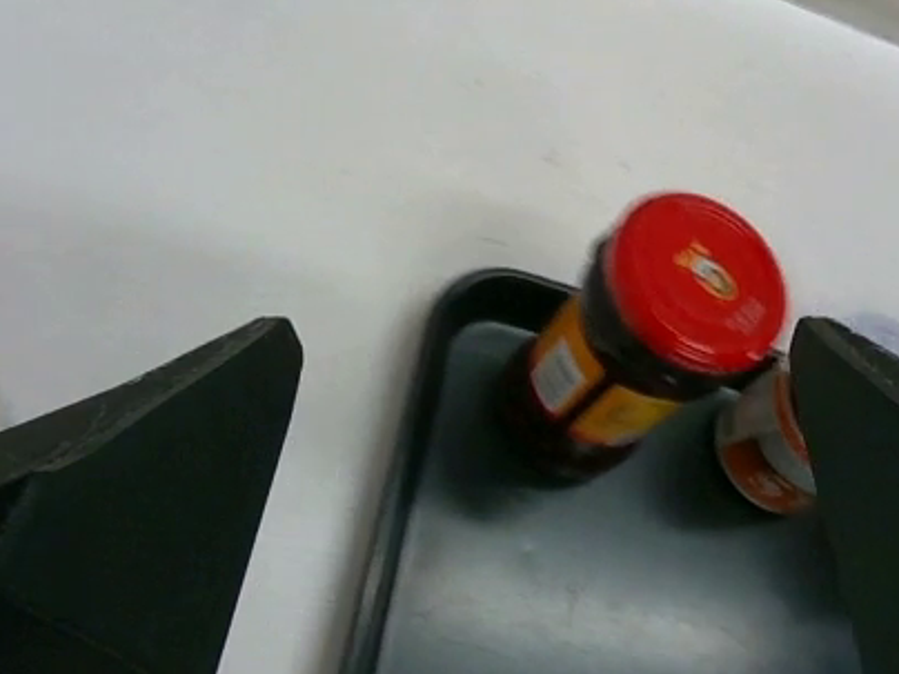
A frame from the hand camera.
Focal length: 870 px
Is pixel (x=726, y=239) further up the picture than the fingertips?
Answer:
yes
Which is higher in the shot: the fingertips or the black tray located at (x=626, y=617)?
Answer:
the fingertips
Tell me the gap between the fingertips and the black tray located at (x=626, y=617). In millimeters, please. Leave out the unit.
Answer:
252
